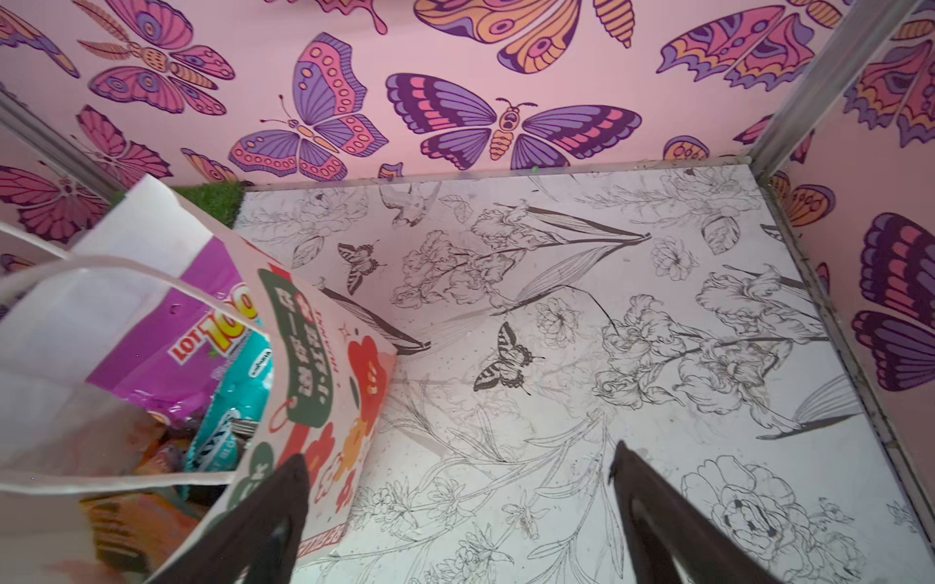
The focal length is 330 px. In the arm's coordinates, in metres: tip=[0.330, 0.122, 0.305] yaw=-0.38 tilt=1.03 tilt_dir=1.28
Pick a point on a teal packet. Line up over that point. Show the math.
Teal packet: pixel (241, 394)
Going straight down, the gripper lands at: (504, 499)
Error right in the image ≈ -0.174 m
Error up in the image ≈ 0.054 m
Image right, in the arm's axes = (cos(yaw), sin(yaw)) = (cos(-0.38), sin(-0.38)) = (0.929, -0.371)
Image up, in the arm's axes = (-sin(yaw), cos(yaw)) = (0.371, 0.929)
Move = error right * image right + error up * image up = -0.174 * (0.929, -0.371) + 0.054 * (0.371, 0.929) = (-0.142, 0.115) m
New position = tip + move = (0.330, 0.122) + (-0.142, 0.115) = (0.188, 0.237) m
Distance to move = sqrt((-0.142)^2 + 0.115^2) = 0.183 m
Already lined up (within 0.02 m)? 0.183 >= 0.02, so no
